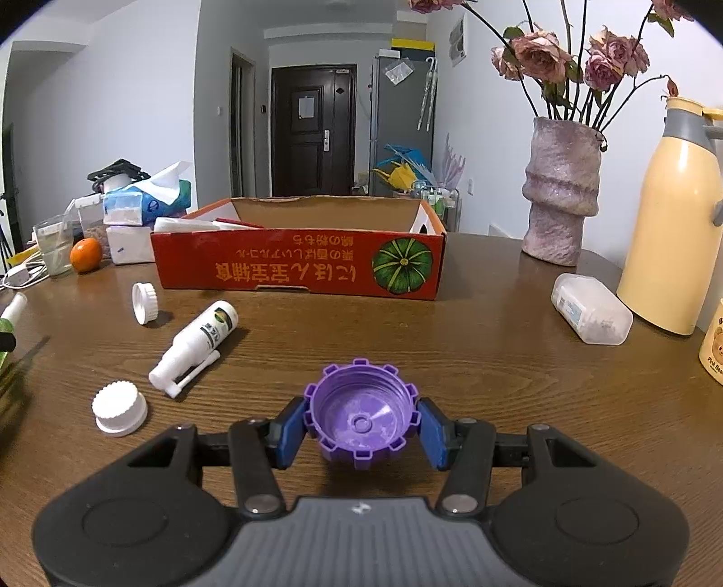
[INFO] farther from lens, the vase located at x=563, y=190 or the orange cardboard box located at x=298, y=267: The vase.
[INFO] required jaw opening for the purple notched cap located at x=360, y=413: 0.049 m.
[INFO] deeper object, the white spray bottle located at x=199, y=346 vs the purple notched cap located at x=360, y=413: The white spray bottle.
